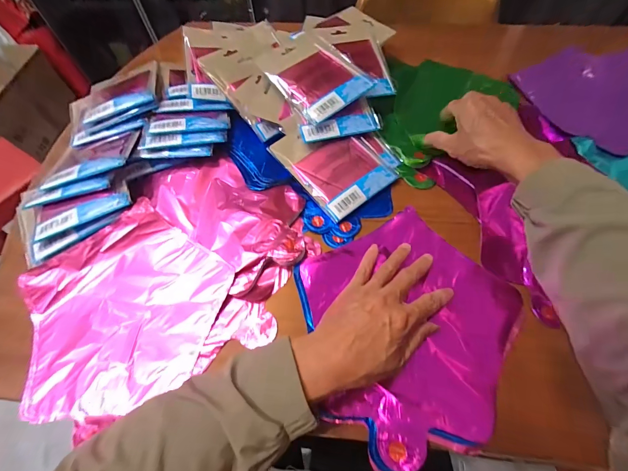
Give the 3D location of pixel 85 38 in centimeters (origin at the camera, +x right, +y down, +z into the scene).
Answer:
(-111.0, -95.6, 146.2)

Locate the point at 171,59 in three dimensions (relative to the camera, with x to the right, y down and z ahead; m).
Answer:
(-0.250, -0.309, 0.528)

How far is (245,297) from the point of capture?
0.350 metres

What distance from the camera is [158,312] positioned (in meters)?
0.348

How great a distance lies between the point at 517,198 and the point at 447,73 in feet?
1.185

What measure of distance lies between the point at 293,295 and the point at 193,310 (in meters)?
0.116

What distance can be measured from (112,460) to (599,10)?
1.890 metres

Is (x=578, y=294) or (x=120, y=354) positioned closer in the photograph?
(x=578, y=294)

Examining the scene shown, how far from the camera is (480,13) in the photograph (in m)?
0.869

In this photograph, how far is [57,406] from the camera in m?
0.303

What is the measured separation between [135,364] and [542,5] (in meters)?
1.823

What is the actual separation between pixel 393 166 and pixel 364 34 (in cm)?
26.0

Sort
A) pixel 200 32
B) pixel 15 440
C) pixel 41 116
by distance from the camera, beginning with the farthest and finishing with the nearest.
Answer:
pixel 41 116 → pixel 15 440 → pixel 200 32

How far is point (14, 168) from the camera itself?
0.996 meters

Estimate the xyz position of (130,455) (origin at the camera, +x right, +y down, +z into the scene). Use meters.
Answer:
(-0.141, 0.169, 0.231)

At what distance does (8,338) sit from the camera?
35.3 centimetres

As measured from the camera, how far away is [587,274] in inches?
9.61

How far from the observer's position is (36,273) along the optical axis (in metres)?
0.353

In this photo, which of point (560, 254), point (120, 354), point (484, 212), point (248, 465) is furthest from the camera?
point (484, 212)

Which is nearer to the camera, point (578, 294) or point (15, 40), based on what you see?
point (578, 294)

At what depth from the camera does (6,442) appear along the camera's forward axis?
103.7cm

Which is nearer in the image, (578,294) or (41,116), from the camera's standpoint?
(578,294)

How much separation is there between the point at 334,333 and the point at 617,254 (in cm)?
23.0
